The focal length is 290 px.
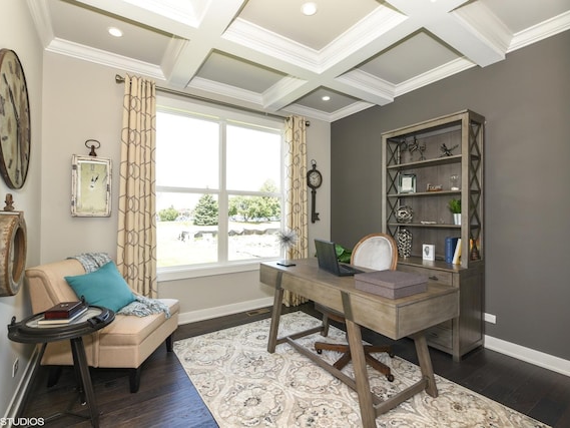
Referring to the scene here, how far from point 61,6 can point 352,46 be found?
94.0 inches

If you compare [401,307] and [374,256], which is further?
[374,256]

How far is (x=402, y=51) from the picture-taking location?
9.35 ft

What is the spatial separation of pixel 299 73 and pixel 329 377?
2.84 meters

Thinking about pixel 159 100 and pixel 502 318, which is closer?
pixel 502 318

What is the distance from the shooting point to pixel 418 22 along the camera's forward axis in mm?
2179

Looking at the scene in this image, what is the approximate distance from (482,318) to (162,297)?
3.32 meters

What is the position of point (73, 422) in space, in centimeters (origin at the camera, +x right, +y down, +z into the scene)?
(-130, 128, 177)

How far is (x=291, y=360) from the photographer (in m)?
2.51

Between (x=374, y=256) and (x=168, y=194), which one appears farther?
(x=168, y=194)

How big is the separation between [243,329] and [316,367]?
1061 millimetres

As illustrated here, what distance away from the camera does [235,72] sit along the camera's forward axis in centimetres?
329

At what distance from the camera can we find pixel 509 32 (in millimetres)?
2534

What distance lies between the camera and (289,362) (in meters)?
2.48

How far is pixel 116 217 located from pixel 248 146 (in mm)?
1851

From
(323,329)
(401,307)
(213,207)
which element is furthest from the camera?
(213,207)

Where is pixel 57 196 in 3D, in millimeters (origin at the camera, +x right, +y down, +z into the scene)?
(-2173, -163, 2754)

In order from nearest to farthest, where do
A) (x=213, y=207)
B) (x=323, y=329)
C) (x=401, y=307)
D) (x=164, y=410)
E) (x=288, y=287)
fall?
(x=401, y=307)
(x=164, y=410)
(x=288, y=287)
(x=323, y=329)
(x=213, y=207)

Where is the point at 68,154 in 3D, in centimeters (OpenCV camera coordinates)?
(-210, -57, 280)

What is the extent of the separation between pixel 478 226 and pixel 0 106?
12.0ft

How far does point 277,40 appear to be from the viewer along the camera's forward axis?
2662mm

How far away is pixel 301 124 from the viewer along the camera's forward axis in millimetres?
4207

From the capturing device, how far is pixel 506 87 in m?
2.69
